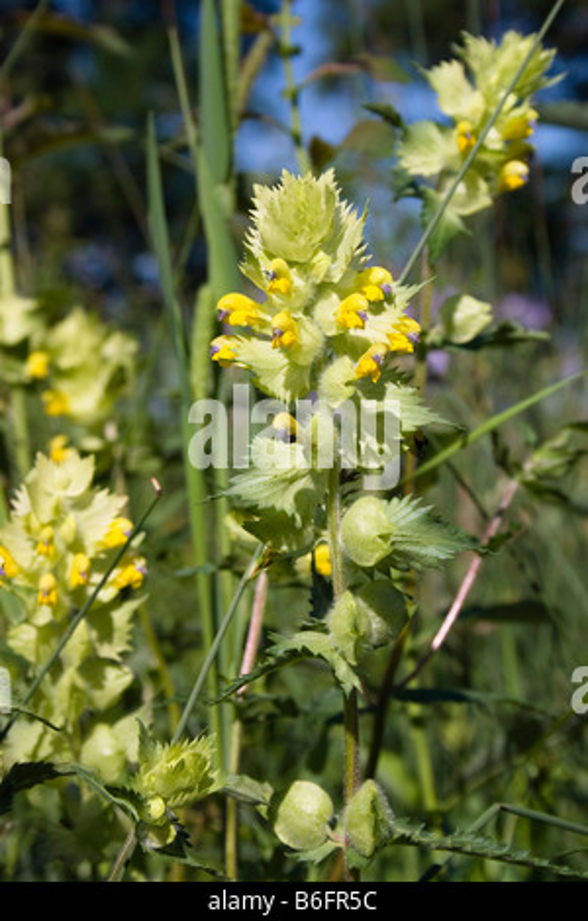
Prompt: How long is the green seed pod at [367, 820] in reality?
Response: About 1.5 cm.

